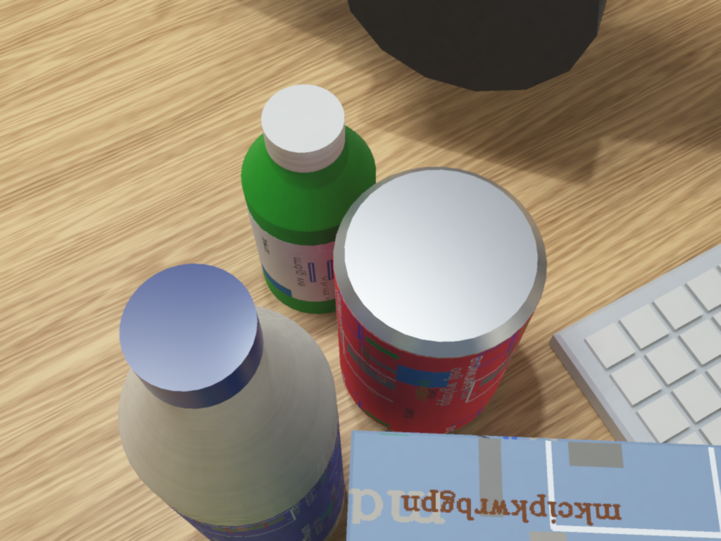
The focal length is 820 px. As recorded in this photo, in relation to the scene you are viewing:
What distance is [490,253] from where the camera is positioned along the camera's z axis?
0.28 meters

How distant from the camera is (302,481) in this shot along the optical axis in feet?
0.73

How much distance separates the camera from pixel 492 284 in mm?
274

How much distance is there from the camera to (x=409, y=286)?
274mm

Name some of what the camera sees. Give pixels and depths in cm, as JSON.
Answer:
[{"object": "bottle", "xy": [233, 413], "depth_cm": 19.4}]

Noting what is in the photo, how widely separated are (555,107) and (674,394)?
16.9 cm

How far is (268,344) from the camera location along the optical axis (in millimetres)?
204

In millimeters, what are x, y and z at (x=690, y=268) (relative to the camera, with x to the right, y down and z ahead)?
(155, -1, 383)

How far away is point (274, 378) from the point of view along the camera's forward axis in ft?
0.66

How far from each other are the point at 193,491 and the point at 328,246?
0.14 metres

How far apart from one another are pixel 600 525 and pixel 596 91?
1.039 feet

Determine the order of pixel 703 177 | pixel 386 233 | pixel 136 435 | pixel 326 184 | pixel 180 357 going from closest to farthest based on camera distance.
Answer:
pixel 180 357, pixel 136 435, pixel 386 233, pixel 326 184, pixel 703 177

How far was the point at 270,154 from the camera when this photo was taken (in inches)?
11.86

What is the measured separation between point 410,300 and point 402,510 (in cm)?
10.0

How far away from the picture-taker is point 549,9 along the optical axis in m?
0.32

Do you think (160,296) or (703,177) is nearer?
(160,296)

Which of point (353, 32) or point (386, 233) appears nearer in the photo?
point (386, 233)

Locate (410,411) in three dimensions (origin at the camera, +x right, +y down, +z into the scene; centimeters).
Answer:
(2.0, 5.6, 32.6)
